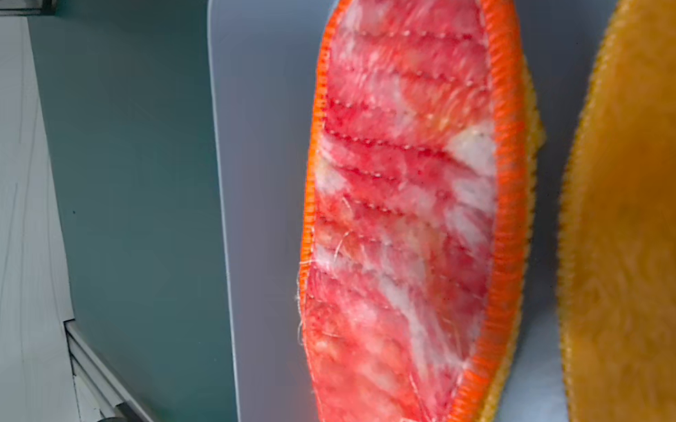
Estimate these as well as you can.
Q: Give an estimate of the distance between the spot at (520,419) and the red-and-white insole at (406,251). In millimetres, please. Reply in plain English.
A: The Euclidean distance from the spot at (520,419) to the red-and-white insole at (406,251) measures 54 millimetres.
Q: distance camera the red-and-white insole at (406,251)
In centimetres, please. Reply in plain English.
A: In this image, the depth of the red-and-white insole at (406,251) is roughly 12 centimetres.
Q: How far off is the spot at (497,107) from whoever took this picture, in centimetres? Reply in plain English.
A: The camera is separated from the spot at (497,107) by 10 centimetres.
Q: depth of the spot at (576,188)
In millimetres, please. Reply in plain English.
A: From the lens, the spot at (576,188) is about 103 millimetres away.
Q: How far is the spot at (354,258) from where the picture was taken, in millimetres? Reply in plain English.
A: The spot at (354,258) has a depth from the camera of 134 millimetres.
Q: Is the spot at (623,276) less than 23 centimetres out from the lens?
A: Yes
